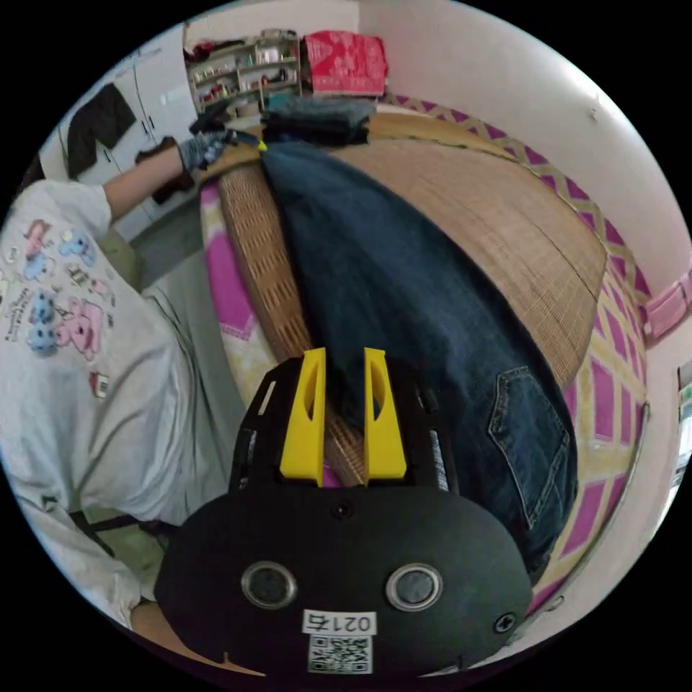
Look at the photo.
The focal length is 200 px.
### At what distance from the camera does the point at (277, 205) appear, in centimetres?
Approx. 40.2 centimetres.

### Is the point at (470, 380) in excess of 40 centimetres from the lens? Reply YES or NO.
NO.

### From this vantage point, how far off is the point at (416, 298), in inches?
Approx. 11.9 inches.

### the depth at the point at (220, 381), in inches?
Approx. 17.6 inches.

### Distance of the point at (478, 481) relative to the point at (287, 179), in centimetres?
Approx. 73.1 centimetres.

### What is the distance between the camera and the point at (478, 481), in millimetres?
Approx. 189 millimetres.

